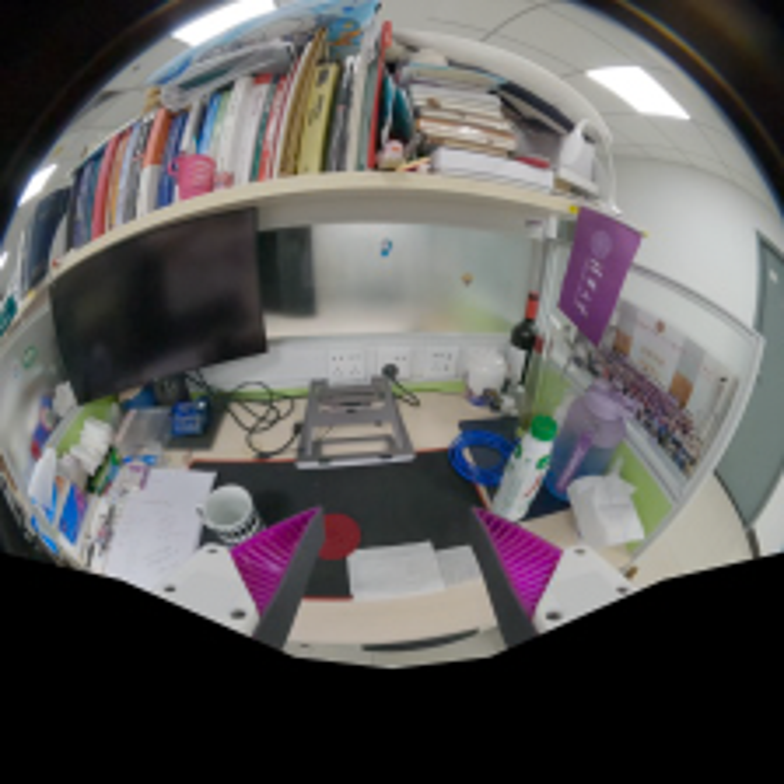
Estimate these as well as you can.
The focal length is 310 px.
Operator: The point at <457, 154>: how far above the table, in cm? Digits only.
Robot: 56.1
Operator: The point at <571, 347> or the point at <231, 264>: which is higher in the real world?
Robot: point at <231, 264>
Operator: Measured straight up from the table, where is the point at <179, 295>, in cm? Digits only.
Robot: 32.0
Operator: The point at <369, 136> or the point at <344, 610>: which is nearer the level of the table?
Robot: point at <344, 610>
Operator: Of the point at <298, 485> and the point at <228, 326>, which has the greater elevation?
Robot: point at <228, 326>
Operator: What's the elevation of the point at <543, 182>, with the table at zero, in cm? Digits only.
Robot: 54.9
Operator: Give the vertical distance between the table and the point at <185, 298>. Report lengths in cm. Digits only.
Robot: 31.0
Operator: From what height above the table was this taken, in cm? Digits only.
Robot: 44.1
